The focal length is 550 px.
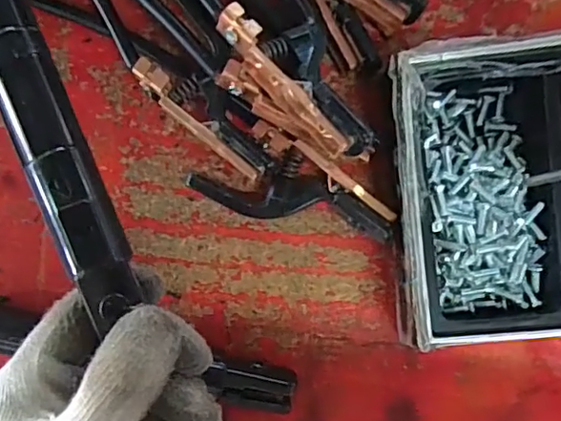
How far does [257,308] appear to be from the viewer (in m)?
0.329

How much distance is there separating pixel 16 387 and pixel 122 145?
0.169 metres

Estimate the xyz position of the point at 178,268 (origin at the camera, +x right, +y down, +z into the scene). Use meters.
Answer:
(-0.063, 0.036, 0.329)

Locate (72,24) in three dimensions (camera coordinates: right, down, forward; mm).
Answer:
(-130, -115, 340)

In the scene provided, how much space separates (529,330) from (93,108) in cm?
27.6

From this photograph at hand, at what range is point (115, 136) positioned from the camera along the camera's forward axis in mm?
334

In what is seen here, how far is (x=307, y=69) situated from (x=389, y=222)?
9.4 centimetres

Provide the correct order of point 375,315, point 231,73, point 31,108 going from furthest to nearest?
point 375,315, point 231,73, point 31,108

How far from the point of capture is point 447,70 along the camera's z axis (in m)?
0.317

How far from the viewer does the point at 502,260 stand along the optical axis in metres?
0.318

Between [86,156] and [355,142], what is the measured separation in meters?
0.137

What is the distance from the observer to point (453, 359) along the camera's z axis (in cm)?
33.2

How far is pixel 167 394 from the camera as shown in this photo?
224 mm

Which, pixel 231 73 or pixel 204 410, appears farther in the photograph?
pixel 231 73

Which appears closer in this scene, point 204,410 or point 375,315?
point 204,410

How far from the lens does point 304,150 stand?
326 mm

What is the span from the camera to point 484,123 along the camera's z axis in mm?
337

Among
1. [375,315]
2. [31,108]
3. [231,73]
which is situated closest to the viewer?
[31,108]

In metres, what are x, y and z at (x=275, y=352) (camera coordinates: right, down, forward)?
(-0.004, 0.086, 0.325)

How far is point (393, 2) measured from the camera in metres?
0.319

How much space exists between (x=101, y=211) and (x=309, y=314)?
0.502 feet

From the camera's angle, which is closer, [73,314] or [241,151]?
[73,314]

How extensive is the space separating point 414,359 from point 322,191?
11.3 centimetres
